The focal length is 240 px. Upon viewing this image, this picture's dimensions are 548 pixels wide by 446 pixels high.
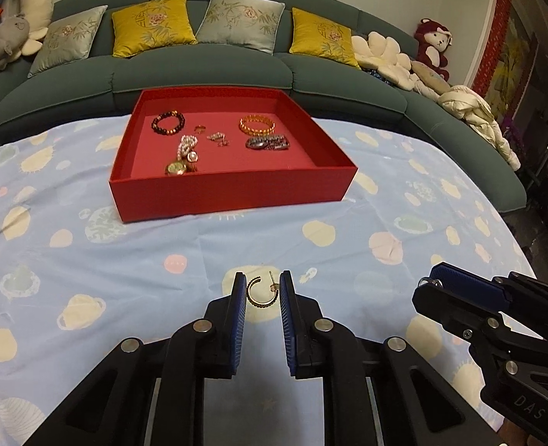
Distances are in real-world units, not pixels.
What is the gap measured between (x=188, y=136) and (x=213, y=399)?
300mm

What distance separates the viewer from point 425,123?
93.9 cm

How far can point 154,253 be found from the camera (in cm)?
17.7

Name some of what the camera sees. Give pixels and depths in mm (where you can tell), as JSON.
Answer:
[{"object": "green sofa", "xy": [201, 78], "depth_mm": 705}, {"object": "gold hoop earring", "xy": [261, 295]}, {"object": "red tray", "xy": [232, 197], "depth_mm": 211}, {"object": "gold bracelet", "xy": [257, 125]}, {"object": "worktop", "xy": [71, 255], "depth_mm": 151}, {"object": "pearl strand", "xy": [188, 147]}]

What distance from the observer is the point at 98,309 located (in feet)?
0.44

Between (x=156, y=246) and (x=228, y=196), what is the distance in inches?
3.04

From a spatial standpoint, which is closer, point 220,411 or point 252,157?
point 220,411

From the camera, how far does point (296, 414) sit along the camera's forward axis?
4.70 inches

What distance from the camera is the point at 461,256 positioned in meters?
0.26

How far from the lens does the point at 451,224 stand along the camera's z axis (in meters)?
0.30

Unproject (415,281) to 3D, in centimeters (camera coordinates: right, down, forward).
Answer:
(14.9, 6.2, 21.3)

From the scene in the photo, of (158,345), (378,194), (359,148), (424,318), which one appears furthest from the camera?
(359,148)

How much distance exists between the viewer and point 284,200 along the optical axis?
9.36 inches

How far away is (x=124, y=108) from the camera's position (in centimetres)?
69.1

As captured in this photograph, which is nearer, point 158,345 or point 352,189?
point 158,345

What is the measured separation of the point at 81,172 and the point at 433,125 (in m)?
1.29

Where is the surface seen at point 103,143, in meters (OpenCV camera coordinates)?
(-0.242, -0.114, 0.261)

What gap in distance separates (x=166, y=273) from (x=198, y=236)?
4.3 cm
